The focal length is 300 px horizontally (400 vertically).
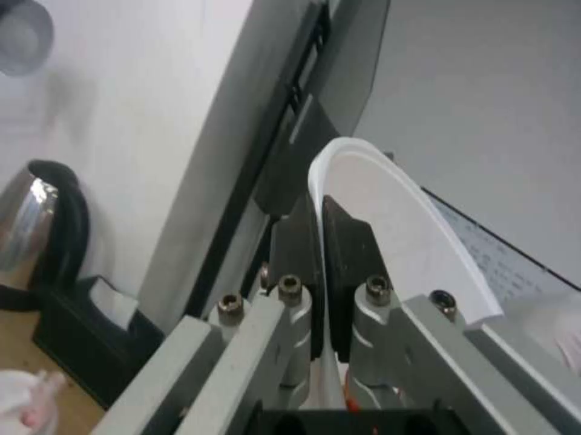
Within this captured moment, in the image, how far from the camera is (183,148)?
670 millimetres

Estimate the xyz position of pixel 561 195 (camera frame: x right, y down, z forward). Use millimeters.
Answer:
(1985, -125, 2159)

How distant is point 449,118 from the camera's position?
2.322 metres

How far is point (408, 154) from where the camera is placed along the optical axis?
2.369 metres

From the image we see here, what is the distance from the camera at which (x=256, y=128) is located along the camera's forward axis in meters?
0.914

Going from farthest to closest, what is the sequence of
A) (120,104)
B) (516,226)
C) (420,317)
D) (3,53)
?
(516,226) → (120,104) → (3,53) → (420,317)

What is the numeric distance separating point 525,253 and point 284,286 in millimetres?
2725

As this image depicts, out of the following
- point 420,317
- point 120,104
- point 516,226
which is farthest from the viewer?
point 516,226

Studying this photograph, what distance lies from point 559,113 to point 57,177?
2.985 meters

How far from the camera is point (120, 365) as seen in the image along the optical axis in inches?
21.74

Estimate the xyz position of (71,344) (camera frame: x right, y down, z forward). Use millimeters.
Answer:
(-431, 186, 567)

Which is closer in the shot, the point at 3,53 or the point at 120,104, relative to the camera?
the point at 3,53

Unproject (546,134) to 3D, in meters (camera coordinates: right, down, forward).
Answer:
(1.901, -0.471, 2.190)

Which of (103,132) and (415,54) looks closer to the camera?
(103,132)

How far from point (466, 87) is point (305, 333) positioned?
2.732 m

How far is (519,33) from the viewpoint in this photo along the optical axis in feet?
7.387

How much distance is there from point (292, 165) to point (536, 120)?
2499 millimetres

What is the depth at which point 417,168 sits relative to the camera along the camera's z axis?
235.0cm

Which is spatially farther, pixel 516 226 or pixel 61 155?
pixel 516 226

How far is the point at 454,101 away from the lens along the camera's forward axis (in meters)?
2.321

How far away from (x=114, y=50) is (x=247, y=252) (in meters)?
0.672

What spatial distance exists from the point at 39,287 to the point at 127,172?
25.6cm

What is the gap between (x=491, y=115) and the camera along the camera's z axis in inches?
89.14
